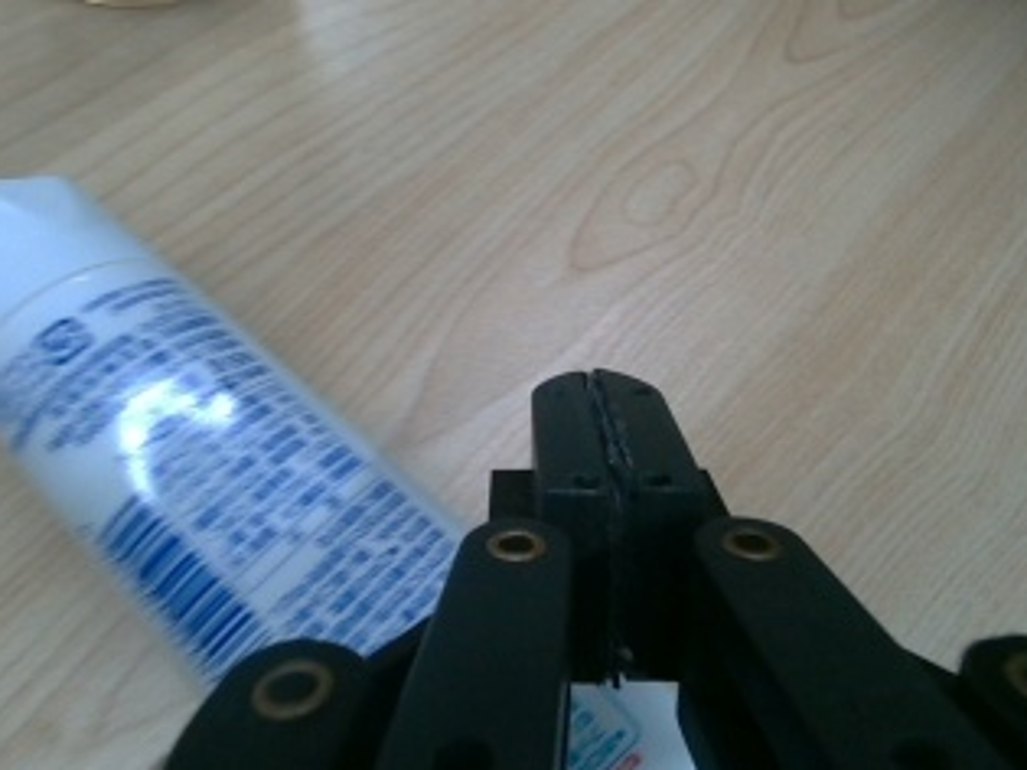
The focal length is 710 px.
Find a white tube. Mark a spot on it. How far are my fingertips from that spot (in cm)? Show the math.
Where the fingertips would meet: at (575, 439), depth ≈ 11.4 cm
White tube: at (154, 442), depth ≈ 10.3 cm
Forward = object depth - fingertip depth = 10.3 - 11.4 = -1.1 cm
Right of the fingertips ≈ -6.2 cm
Down from the fingertips ≈ 0.0 cm
Straight-line distance = √(forward² + right² + down²) = √((-1.1)² + (-6.2)² + 0.0²) = 6.3 cm
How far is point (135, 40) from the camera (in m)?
0.181
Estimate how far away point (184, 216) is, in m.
0.160
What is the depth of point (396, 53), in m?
0.186
